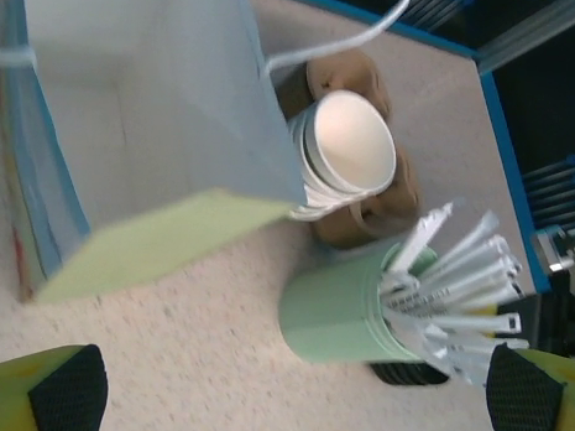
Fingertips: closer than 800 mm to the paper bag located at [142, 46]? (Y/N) Y
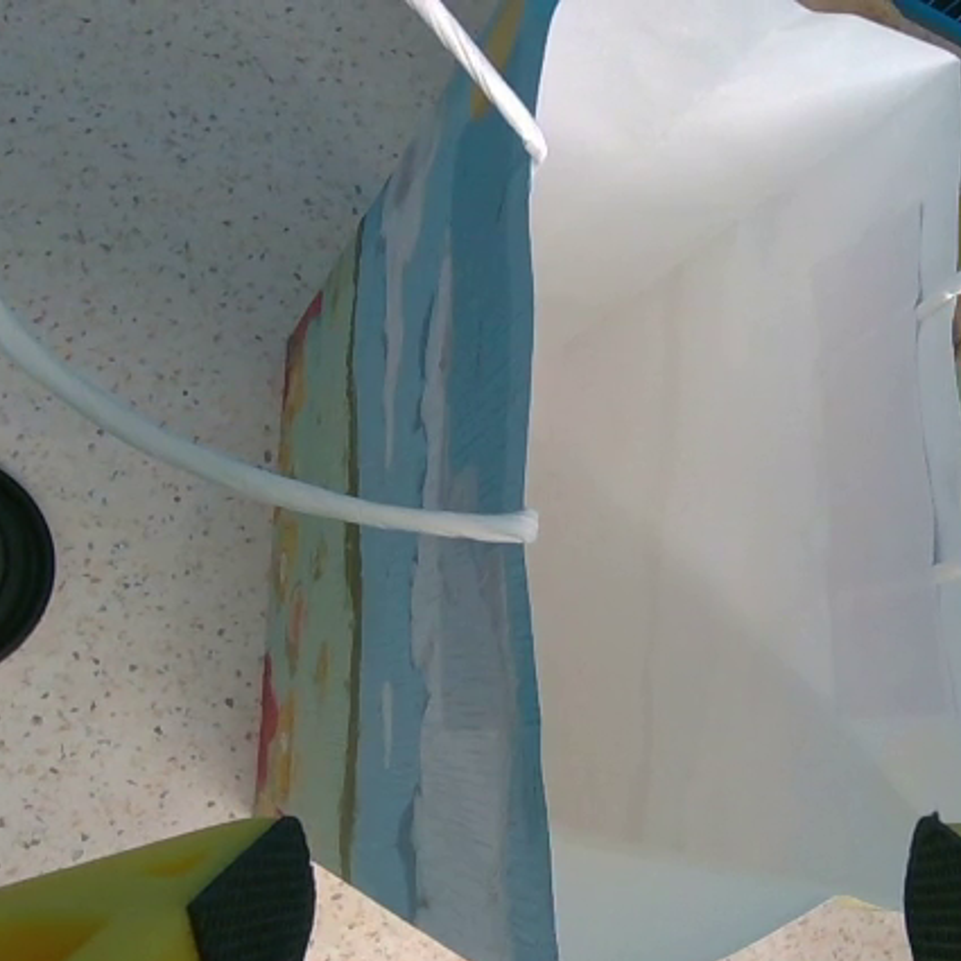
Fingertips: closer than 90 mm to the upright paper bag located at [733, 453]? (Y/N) N
